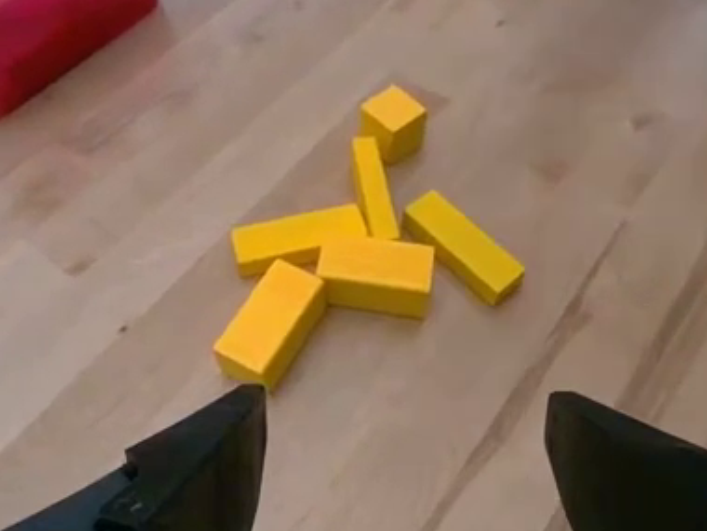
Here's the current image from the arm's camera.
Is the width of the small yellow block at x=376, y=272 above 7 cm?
no
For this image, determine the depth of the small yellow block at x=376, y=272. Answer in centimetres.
31.3 cm
